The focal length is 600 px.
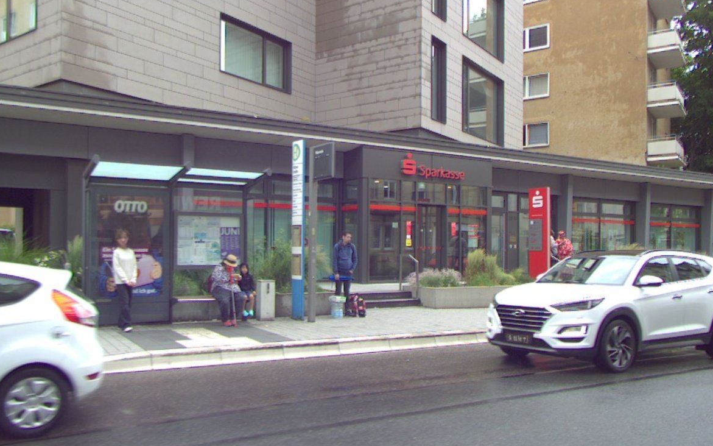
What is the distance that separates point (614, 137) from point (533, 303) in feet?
91.4

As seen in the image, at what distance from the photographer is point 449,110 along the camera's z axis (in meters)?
22.4

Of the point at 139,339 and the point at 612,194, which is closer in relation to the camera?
the point at 139,339

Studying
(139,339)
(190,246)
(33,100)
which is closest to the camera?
(139,339)

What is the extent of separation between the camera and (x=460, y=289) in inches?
603

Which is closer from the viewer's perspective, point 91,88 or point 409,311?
point 409,311

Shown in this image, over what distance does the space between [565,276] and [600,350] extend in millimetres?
1259

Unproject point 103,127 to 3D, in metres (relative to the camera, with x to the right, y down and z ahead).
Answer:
(-6.26, -2.26, 14.33)

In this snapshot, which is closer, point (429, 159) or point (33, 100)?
point (33, 100)

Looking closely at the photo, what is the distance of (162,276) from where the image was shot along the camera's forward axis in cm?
1062

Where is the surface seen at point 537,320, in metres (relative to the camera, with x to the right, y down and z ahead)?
(2.53, 1.32, 8.70)

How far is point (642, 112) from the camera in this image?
109 ft

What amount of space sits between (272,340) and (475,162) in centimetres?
1284

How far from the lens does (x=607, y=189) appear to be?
25894mm

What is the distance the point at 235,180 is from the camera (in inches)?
447

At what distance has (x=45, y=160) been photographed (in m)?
14.0

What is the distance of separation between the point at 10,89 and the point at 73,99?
1.28 meters

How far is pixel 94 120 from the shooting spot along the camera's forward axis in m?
13.9

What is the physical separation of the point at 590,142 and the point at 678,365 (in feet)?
89.4

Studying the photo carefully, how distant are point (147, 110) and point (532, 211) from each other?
11.0m

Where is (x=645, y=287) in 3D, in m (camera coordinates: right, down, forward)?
(4.01, 0.88, 8.78)

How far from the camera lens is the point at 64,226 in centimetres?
1396

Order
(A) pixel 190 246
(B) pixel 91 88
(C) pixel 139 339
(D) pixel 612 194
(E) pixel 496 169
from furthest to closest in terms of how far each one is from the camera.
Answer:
(D) pixel 612 194 > (E) pixel 496 169 > (B) pixel 91 88 > (A) pixel 190 246 > (C) pixel 139 339
